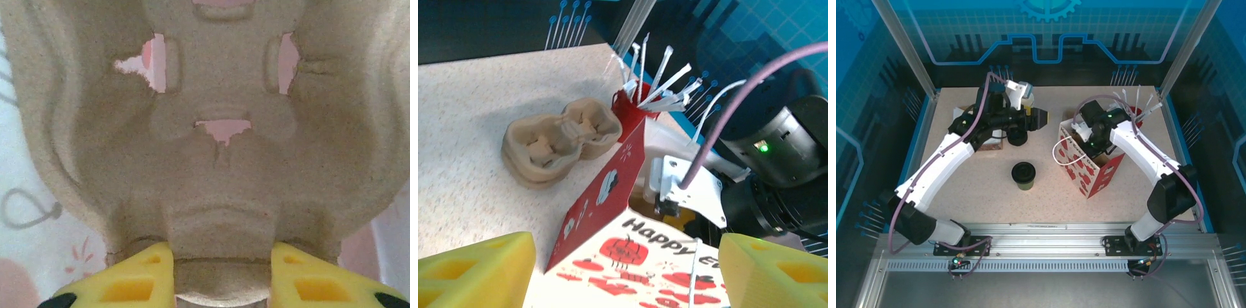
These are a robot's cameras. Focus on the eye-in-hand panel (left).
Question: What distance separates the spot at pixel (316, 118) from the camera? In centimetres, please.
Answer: ~9.4 centimetres.

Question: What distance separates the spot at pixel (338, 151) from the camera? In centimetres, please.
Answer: ~8.7 centimetres.

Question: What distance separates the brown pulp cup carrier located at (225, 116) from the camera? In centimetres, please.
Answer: ~11.0 centimetres.

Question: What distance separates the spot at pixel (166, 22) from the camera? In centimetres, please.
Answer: ~9.8 centimetres.

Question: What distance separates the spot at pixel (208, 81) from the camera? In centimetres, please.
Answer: ~10.8 centimetres.

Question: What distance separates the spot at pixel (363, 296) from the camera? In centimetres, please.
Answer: ~6.0 centimetres.

